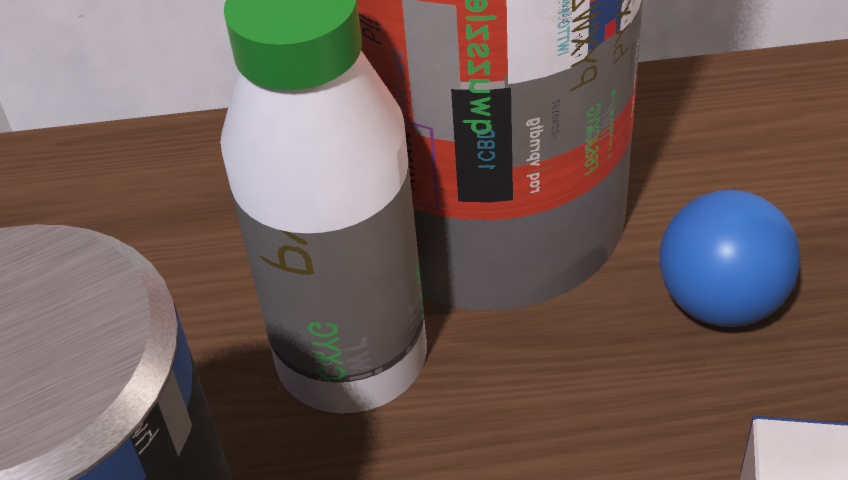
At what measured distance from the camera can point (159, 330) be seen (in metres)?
0.23

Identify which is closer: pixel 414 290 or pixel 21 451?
pixel 21 451

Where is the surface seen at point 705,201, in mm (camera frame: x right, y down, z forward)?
(80, -11, 356)

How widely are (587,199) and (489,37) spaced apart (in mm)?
74

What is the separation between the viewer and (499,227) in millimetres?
355

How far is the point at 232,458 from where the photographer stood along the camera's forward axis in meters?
0.35

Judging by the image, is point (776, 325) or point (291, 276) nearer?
point (291, 276)

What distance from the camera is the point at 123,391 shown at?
21.7 centimetres

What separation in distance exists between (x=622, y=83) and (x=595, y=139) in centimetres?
1.7

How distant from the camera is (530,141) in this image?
33.2cm

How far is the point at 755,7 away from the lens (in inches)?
21.03

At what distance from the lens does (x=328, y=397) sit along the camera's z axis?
354 mm

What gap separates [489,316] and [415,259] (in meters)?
0.05

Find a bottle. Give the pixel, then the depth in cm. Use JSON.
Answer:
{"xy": [324, 203], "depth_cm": 29.7}

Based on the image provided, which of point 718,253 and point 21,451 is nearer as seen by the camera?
point 21,451

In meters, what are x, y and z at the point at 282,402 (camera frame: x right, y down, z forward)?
(-0.041, 0.047, 0.363)

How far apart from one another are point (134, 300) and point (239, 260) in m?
0.17

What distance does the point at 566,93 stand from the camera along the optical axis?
32.5 centimetres
